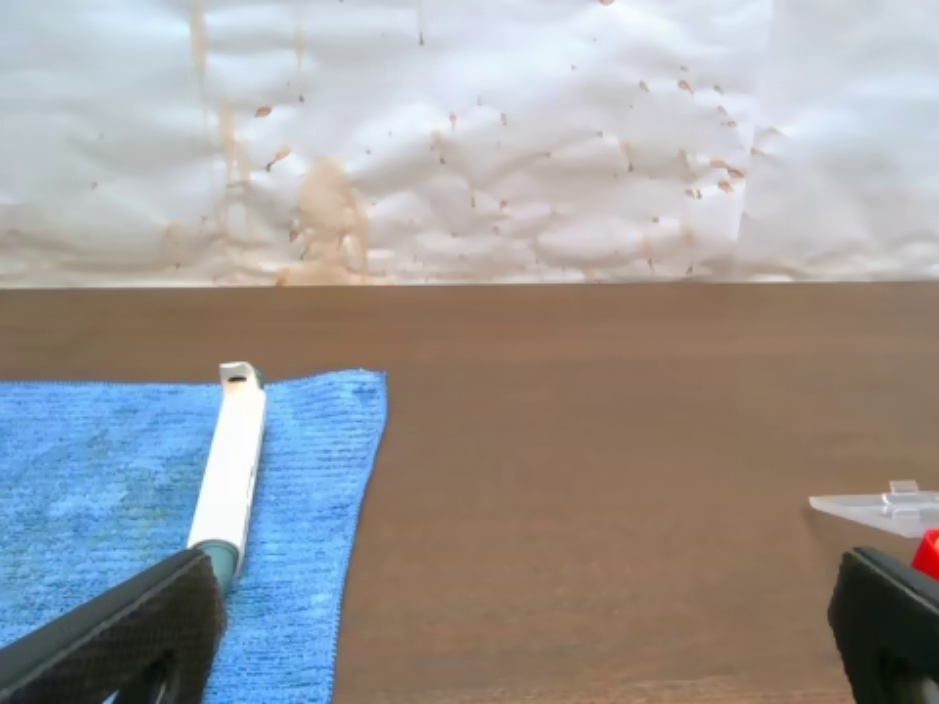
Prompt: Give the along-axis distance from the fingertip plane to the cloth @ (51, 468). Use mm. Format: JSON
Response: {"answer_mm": 210}

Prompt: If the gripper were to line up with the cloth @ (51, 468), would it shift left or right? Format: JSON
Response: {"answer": "left"}

